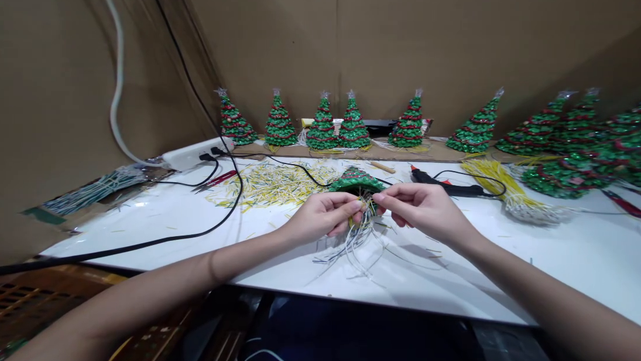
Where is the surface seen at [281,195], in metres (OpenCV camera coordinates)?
(-0.078, 0.040, 0.374)

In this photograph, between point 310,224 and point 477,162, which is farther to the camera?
point 477,162

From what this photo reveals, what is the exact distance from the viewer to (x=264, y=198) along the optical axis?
0.374 m

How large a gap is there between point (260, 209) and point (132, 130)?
0.332 m

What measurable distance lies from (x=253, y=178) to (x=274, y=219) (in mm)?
166

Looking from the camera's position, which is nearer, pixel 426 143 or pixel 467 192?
pixel 467 192

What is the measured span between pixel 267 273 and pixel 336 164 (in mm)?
338

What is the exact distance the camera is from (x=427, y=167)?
447mm

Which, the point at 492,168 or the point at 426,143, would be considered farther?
the point at 426,143

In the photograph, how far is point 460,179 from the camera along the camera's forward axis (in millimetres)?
397

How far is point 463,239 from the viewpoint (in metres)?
0.173

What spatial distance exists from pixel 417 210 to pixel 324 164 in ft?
1.057

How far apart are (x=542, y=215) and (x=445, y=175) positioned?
0.570 feet

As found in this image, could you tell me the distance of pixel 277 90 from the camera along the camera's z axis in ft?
1.581

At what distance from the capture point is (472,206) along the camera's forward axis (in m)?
0.330

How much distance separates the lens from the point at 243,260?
0.707 feet

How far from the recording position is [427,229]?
0.183 meters

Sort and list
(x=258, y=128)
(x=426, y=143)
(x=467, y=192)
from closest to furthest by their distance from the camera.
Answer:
(x=467, y=192) < (x=426, y=143) < (x=258, y=128)

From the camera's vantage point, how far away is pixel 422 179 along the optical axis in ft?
1.225

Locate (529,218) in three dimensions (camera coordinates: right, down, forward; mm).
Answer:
(328, 79, 273)

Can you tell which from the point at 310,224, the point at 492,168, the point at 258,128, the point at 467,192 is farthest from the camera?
the point at 258,128

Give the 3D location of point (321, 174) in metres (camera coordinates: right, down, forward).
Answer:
(0.004, -0.018, 0.436)

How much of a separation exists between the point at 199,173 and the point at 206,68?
384 millimetres
